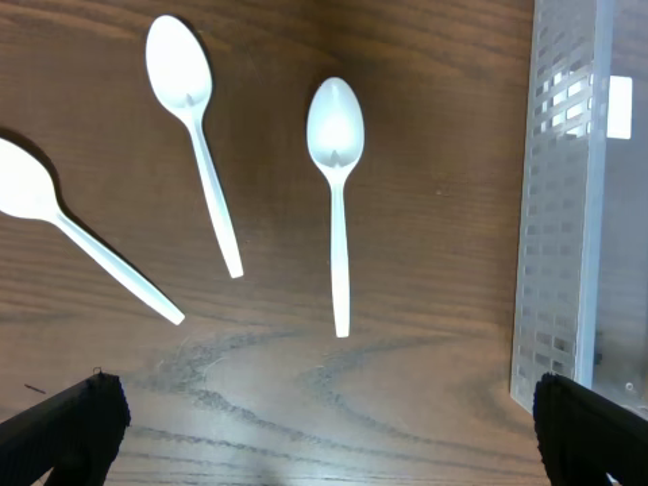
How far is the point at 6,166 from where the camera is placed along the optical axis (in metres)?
0.268

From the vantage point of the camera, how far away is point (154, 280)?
0.284 m

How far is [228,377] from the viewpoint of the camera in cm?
28.9

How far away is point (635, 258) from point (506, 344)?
11.7 cm

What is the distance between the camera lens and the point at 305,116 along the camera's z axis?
0.971 feet

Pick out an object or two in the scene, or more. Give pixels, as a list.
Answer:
- clear container (625, 231)

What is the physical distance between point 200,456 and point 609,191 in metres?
0.342

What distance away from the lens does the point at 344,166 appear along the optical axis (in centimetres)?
29.1

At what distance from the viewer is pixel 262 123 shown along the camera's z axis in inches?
11.53

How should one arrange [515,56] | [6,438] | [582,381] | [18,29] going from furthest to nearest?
[515,56] → [18,29] → [582,381] → [6,438]

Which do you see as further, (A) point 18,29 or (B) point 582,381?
(A) point 18,29

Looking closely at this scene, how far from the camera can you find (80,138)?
28.1cm

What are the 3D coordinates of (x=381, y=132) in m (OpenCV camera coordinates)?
(0.039, -0.076, 0.301)

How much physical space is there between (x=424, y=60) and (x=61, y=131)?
24.7 cm

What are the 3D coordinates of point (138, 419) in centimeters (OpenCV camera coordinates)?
(-12.1, 11.4, 28.3)

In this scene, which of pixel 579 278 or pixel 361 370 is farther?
pixel 361 370

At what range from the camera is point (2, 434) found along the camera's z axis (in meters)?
0.065

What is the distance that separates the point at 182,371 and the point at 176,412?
0.027 m
